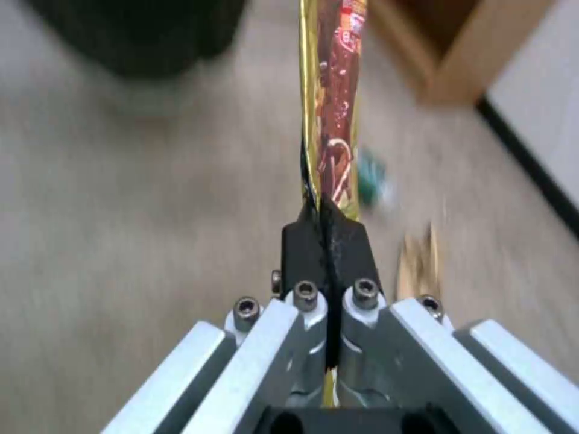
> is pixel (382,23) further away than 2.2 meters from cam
No
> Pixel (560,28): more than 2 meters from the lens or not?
No
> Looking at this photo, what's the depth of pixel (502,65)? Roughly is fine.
Approx. 0.91 meters
